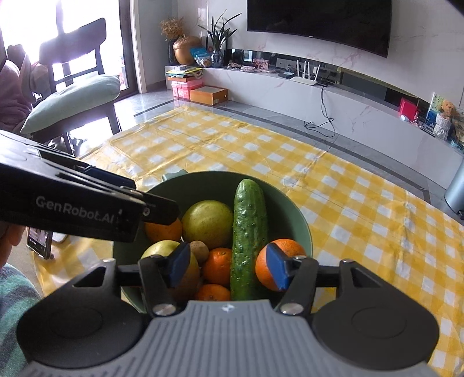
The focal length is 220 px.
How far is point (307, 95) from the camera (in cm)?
144.5
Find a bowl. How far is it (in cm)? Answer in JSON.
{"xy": [184, 187], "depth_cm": 27.2}
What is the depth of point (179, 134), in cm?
52.8
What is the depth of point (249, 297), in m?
0.184
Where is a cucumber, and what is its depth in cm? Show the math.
Pixel: (250, 217)
Edge pixels: (233, 239), (267, 240)
Apparent span = √((267 - 233)² + (240 - 239)²) = 34 px
Actual span ≈ 3.6 cm
Depth = focal length · actual span / apparent span = 220 · 3.6 / 34 = 23.3 cm
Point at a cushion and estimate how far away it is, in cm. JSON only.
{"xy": [97, 90], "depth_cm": 67.4}
